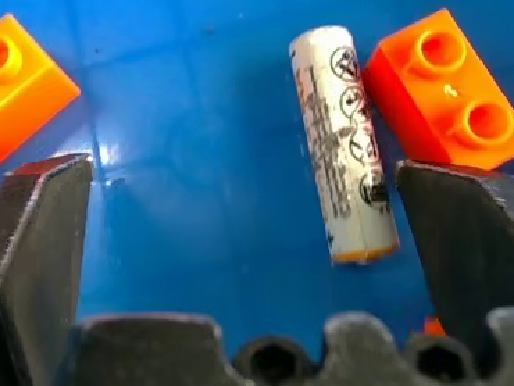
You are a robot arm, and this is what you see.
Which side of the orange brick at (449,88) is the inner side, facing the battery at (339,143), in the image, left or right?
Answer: left
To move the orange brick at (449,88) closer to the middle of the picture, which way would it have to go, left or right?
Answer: left
